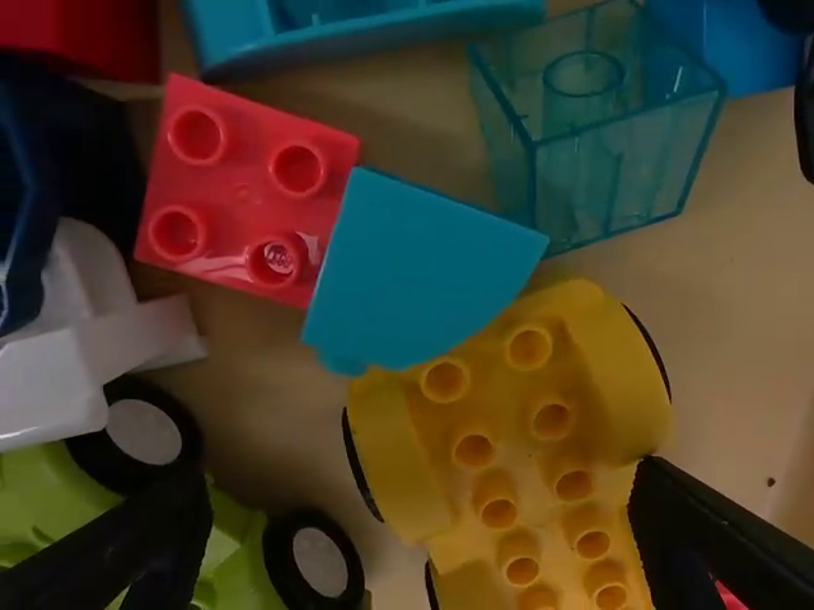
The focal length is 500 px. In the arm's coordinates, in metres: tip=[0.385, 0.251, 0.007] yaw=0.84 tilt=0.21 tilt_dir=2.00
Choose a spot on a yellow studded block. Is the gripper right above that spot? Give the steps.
Yellow studded block: at (501, 447)
Spot straight below the gripper: (419, 483)
Error right in the picture ≈ 0.018 m
Error up in the picture ≈ 0.004 m
Picture right, in the arm's axes = (cos(yaw), sin(yaw)) = (cos(0.84), sin(0.84)) = (0.667, 0.745)
Picture up, in the arm's axes = (-sin(yaw), cos(yaw)) = (-0.745, 0.667)
Move = error right × picture right + error up × picture up = 0.018 × (0.667, 0.745) + 0.004 × (-0.745, 0.667) = (0.009, 0.016) m
Goal = tip + move = (0.385, 0.251) + (0.009, 0.016) = (0.394, 0.267) m
Length of the move = √(0.009² + 0.016²) = 0.018 m
Lined up (within 0.02 m)? 0.018 < 0.02, so yes
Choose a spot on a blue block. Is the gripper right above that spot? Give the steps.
Blue block: at (422, 267)
Spot straight below the gripper: (419, 483)
Error right in the picture ≈ 0.001 m
Error up in the picture ≈ 0.042 m
Picture right, in the arm's axes = (cos(yaw), sin(yaw)) = (cos(0.84), sin(0.84)) = (0.667, 0.745)
Picture up, in the arm's axes = (-sin(yaw), cos(yaw)) = (-0.745, 0.667)
Move = error right × picture right + error up × picture up = 0.001 × (0.667, 0.745) + 0.042 × (-0.745, 0.667) = (-0.031, 0.029) m
Goal = tip + move = (0.385, 0.251) + (-0.031, 0.029) = (0.354, 0.280) m
Length of the move = √((-0.031)² + 0.029²) = 0.042 m
Lined up (within 0.02 m)? 0.042 ≥ 0.02, so no
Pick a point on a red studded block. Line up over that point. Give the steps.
Red studded block: at (247, 177)
Spot straight below the gripper: (419, 483)
Error right in the picture ≈ -0.029 m
Error up in the picture ≈ 0.058 m
Picture right, in the arm's axes = (cos(yaw), sin(yaw)) = (cos(0.84), sin(0.84)) = (0.667, 0.745)
Picture up, in the arm's axes = (-sin(yaw), cos(yaw)) = (-0.745, 0.667)
Move = error right × picture right + error up × picture up = -0.029 × (0.667, 0.745) + 0.058 × (-0.745, 0.667) = (-0.063, 0.017) m
Goal = tip + move = (0.385, 0.251) + (-0.063, 0.017) = (0.322, 0.268) m
Length of the move = √((-0.063)² + 0.017²) = 0.065 m
Lined up to begin with (within 0.02 m)? 0.065 ≥ 0.02, so no
